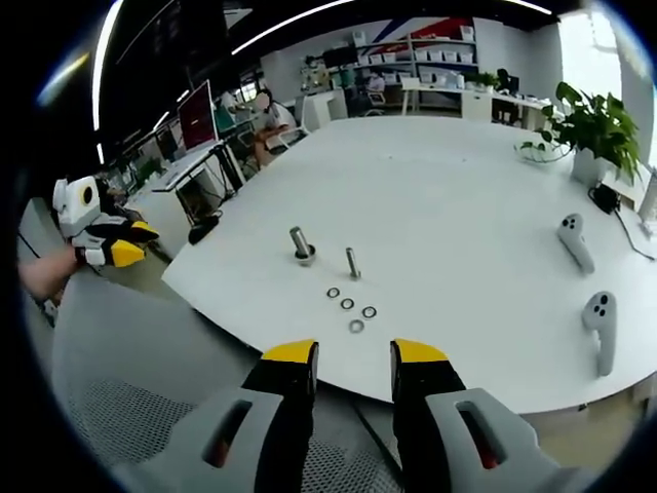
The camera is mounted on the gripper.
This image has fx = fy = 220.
Operator: So how far away from us is point column 501, row 125 in this picture?
Robot: About 30.1in
Operator: Report the depth value at point column 246, row 151.
Robot: About 107.1in
Operator: Please determine whether point column 374, row 338 is closer to the camera than point column 306, row 370. (yes/no)
Robot: No
Operator: So how far away from us is point column 285, row 233 in this picture?
Robot: About 17.3in
Operator: What distance separates point column 246, row 151 from point column 374, row 338?
Robot: About 127.6in
Operator: Now find how far point column 329, row 129 is from point column 501, row 125.
Robot: About 36.3in
Operator: How far into the scene is point column 329, row 129, counting from the camera?
Robot: About 39.9in
